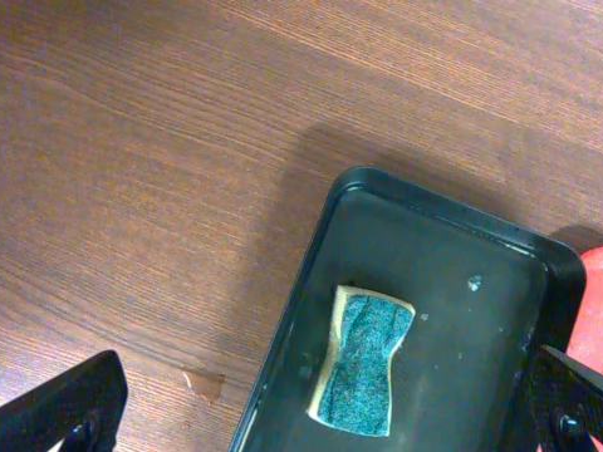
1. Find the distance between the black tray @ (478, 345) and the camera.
About 300 mm
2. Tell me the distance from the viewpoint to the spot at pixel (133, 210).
About 317 mm
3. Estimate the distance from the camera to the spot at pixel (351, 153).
About 323 mm
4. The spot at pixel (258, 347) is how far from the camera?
About 305 mm
